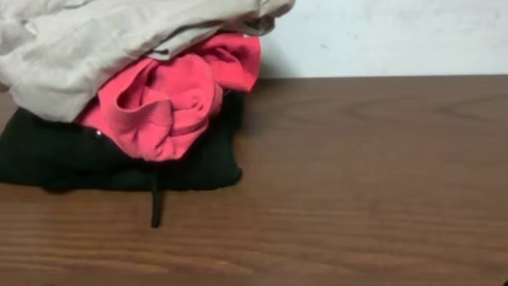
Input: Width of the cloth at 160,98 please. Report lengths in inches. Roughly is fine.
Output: 3 inches
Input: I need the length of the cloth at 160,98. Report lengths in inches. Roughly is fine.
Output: Looks like 5 inches.
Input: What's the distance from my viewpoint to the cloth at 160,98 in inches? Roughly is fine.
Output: 14 inches or so.
